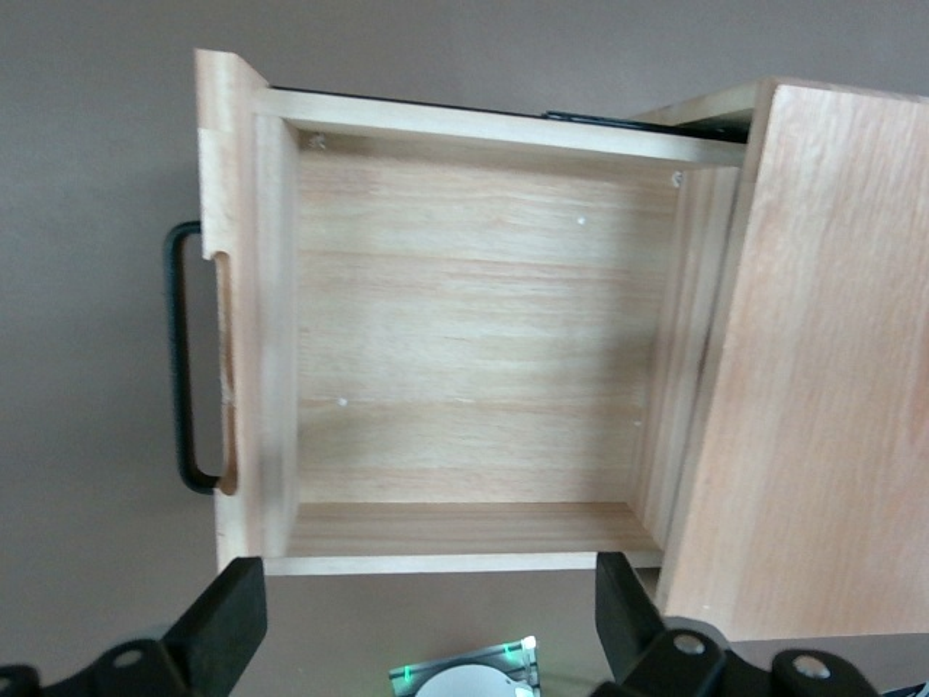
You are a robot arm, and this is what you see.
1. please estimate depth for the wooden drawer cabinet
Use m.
~0.40 meters
